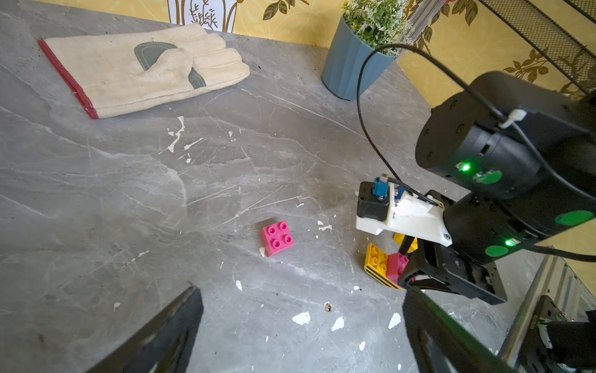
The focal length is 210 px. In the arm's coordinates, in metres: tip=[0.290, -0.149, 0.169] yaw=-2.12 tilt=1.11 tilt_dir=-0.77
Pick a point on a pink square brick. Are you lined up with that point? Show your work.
Pink square brick: at (276, 235)
Going straight down, the gripper lands at: (240, 317)
Offset right in the image ≈ 0.027 m
Offset up in the image ≈ 0.079 m
Image right, in the arm's axes = (cos(yaw), sin(yaw)) = (cos(-2.12), sin(-2.12)) = (-0.522, -0.853)
Image up, in the arm's axes = (-sin(yaw), cos(yaw)) = (0.853, -0.522)
Move = offset right · image right + offset up · image up = 0.027 · (-0.522, -0.853) + 0.079 · (0.853, -0.522) = (0.053, -0.064) m
Target = tip + move = (0.290, -0.149) + (0.053, -0.064) = (0.343, -0.213) m
Length of the move = √(0.053² + (-0.064)²) = 0.083 m
Lined up (within 0.02 m)? 0.083 ≥ 0.02, so no
